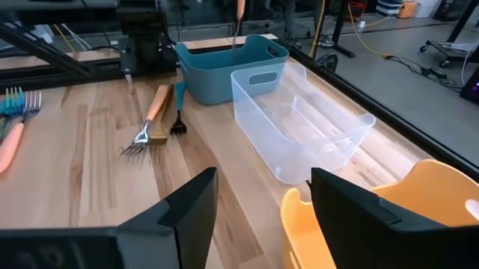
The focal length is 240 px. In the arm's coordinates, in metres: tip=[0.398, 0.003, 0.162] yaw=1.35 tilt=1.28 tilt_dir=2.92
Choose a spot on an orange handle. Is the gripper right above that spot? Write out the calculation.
Orange handle: at (9, 146)
Where the gripper would land: below the image
Offset right in the image ≈ -0.339 m
Offset up in the image ≈ 0.181 m
Image right, in the arm's axes = (cos(yaw), sin(yaw)) = (cos(1.35), sin(1.35)) = (0.219, 0.976)
Image up, in the arm's axes = (-sin(yaw), cos(yaw)) = (-0.976, 0.219)
Move = offset right * image right + offset up * image up = -0.339 * (0.219, 0.976) + 0.181 * (-0.976, 0.219) = (-0.251, -0.291) m
Target = tip + move = (0.398, 0.003) + (-0.251, -0.291) = (0.147, -0.288) m
Distance to move = sqrt((-0.251)^2 + (-0.291)^2) = 0.384 m
Lined up (within 0.02 m)? 0.384 >= 0.02, so no
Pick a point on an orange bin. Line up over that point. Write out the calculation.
Orange bin: at (435, 191)
Where the gripper would land: below the image
Offset right in the image ≈ 0.198 m
Offset up in the image ≈ 0.094 m
Image right, in the arm's axes = (cos(yaw), sin(yaw)) = (cos(1.35), sin(1.35)) = (0.219, 0.976)
Image up, in the arm's axes = (-sin(yaw), cos(yaw)) = (-0.976, 0.219)
Move = offset right * image right + offset up * image up = 0.198 * (0.219, 0.976) + 0.094 * (-0.976, 0.219) = (-0.048, 0.214) m
Target = tip + move = (0.398, 0.003) + (-0.048, 0.214) = (0.350, 0.217) m
Distance to move = sqrt((-0.048)^2 + 0.214^2) = 0.219 m
Lined up before the move (within 0.02 m)? 0.219 >= 0.02, so no
